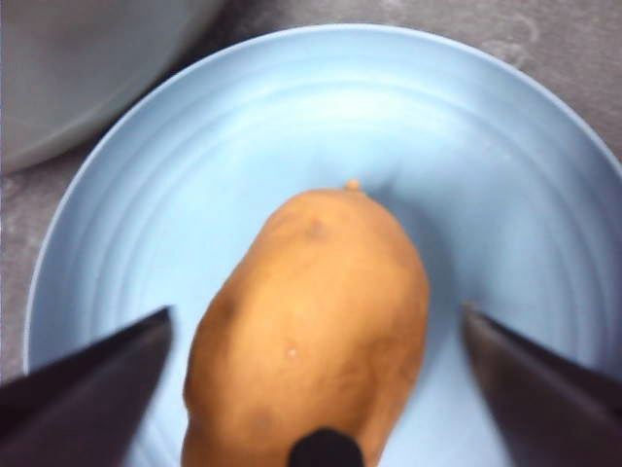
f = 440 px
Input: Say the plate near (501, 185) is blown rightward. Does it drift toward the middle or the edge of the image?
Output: the edge
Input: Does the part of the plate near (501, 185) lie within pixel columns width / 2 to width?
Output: yes
